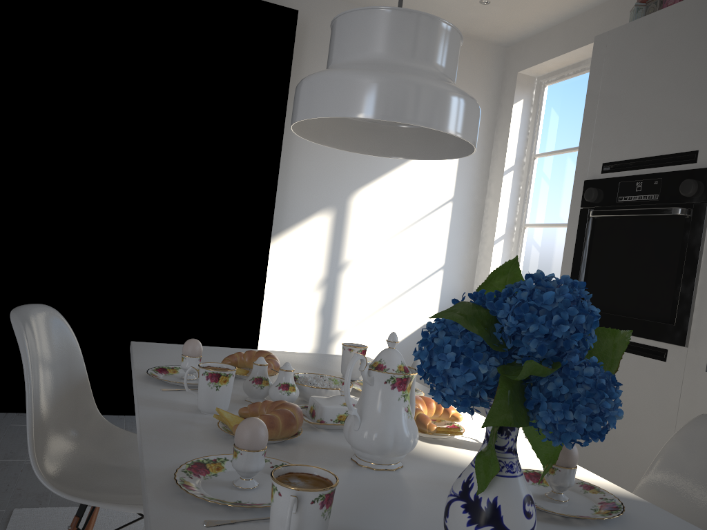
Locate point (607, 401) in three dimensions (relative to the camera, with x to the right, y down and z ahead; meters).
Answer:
(0.27, 0.12, 0.64)

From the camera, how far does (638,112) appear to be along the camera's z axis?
2377 millimetres

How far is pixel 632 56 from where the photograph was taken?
2435 millimetres

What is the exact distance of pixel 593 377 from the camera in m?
0.66

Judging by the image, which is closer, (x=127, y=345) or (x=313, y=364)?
(x=313, y=364)

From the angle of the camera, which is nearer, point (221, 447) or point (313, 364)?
point (221, 447)

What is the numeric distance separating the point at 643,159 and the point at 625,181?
0.34 ft

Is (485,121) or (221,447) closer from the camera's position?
(221,447)

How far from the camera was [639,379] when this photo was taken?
224cm

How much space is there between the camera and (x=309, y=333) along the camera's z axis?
153 inches

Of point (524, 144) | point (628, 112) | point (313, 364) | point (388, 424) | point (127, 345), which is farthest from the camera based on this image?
point (524, 144)

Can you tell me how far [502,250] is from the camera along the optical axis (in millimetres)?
4137

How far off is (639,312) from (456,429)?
4.46 feet

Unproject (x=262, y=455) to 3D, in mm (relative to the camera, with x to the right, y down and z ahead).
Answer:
(-129, 235, 864)

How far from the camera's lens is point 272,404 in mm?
1160

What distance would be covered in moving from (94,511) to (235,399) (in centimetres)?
58

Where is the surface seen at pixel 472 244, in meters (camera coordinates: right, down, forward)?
(0.83, -0.31, 4.25)

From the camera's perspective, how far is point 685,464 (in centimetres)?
123

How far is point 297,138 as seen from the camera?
374 cm

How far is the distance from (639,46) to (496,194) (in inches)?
69.6

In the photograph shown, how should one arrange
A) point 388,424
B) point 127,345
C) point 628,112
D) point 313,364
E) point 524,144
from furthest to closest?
point 524,144 → point 127,345 → point 628,112 → point 313,364 → point 388,424

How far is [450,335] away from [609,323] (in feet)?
6.15

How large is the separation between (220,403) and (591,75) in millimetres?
2244
